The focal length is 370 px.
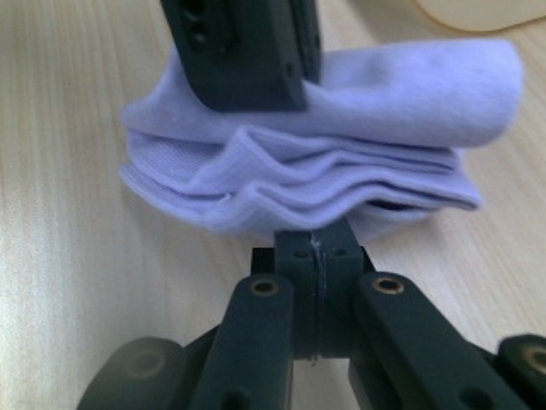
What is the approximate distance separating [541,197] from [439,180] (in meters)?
0.05

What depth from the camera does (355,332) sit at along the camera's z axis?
0.07 meters

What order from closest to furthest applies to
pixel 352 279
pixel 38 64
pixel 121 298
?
pixel 352 279
pixel 121 298
pixel 38 64

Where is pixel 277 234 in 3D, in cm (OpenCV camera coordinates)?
(0.1, 0.7, 8.3)

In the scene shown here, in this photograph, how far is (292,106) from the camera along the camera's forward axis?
7.3cm

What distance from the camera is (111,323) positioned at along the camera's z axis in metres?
0.11

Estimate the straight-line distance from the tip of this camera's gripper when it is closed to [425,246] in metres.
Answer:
0.04

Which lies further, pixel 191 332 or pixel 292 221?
pixel 191 332

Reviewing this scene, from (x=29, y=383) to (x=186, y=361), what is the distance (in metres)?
0.08

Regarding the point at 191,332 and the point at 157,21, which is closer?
the point at 191,332

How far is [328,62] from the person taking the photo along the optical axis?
9.4 centimetres

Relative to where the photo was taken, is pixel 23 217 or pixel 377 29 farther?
pixel 377 29

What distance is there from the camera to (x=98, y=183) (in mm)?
127

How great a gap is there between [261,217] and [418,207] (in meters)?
0.04

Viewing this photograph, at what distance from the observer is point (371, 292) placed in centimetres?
6.0

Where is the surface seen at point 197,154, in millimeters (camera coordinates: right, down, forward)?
(-19, -13, 93)

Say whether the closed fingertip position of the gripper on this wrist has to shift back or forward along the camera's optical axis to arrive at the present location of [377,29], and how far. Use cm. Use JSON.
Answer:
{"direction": "forward", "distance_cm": 4.2}

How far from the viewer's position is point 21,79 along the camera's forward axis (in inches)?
5.88

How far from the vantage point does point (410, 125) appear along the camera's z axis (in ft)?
0.28

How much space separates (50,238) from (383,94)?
0.11 m

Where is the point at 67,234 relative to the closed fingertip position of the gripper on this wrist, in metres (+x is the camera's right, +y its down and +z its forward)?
(-0.075, 0.003, 0.007)

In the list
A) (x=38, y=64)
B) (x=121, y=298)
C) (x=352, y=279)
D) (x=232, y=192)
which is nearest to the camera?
(x=352, y=279)

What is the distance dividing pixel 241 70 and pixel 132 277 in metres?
0.07

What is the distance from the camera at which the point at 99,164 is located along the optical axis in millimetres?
130

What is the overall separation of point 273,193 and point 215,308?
0.142 ft

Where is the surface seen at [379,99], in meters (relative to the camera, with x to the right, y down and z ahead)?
(0.024, -0.024, 0.085)

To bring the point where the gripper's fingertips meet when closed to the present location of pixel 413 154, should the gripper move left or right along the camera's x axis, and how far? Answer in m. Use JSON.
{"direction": "right", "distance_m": 0.026}
